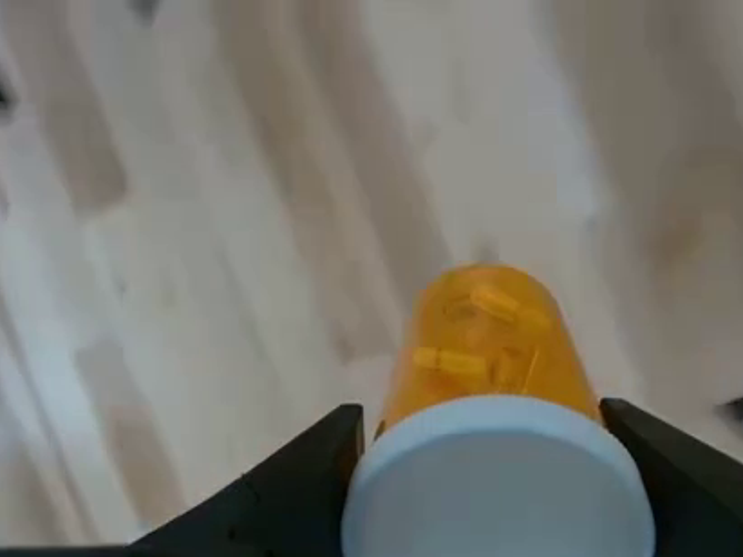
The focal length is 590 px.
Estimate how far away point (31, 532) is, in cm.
40.9
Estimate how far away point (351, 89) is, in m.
0.329
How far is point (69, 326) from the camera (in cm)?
38.4
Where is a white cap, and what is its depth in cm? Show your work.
Location: (498, 532)
Edge pixels: (344, 521), (651, 521)
Apparent span = 651 − 344 = 307 px
Physical span ≈ 4.4 cm
Depth = focal length × physical span / apparent span = 590 × 4.4 / 307 = 8.5 cm
